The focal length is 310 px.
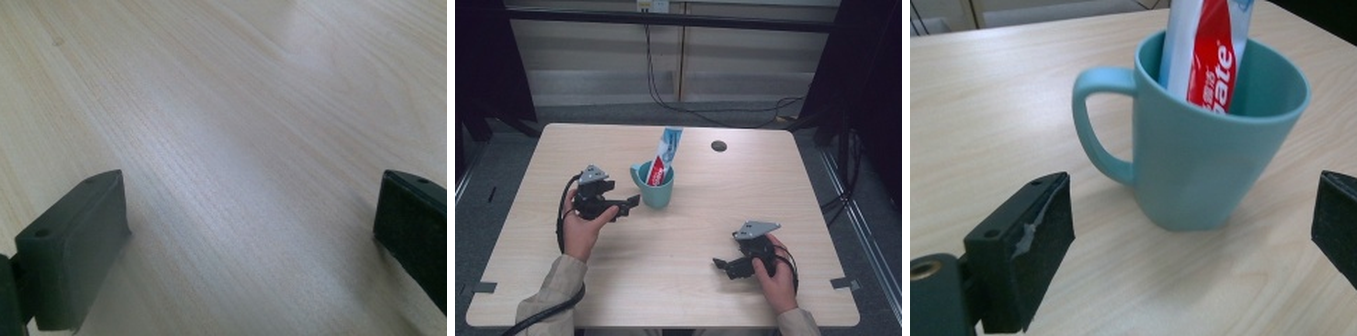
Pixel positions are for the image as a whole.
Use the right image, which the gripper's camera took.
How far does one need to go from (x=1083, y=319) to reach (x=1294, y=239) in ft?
0.480

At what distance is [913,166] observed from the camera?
0.720 feet

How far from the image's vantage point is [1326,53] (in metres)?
0.423

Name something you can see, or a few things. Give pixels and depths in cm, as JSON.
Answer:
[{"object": "mug", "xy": [1203, 132], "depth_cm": 12.9}]

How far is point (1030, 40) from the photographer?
0.347 meters

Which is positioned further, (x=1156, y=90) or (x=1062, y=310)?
(x=1062, y=310)

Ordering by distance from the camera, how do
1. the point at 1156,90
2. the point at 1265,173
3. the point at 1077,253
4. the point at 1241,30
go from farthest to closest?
the point at 1265,173 → the point at 1077,253 → the point at 1241,30 → the point at 1156,90

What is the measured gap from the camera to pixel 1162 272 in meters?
0.182

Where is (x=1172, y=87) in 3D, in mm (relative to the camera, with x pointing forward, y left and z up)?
(159, -20, 41)

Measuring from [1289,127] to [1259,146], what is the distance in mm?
17

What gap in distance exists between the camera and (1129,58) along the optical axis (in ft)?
1.144

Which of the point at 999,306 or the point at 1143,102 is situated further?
the point at 1143,102

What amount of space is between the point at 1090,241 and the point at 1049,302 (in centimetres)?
4.1

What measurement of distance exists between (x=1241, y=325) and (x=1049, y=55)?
30.2 cm

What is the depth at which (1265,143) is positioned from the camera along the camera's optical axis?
134 mm

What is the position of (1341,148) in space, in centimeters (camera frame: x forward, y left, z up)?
(28.0, -20.1, 1.9)

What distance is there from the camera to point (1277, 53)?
0.543 ft

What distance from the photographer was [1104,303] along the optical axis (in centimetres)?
16.8
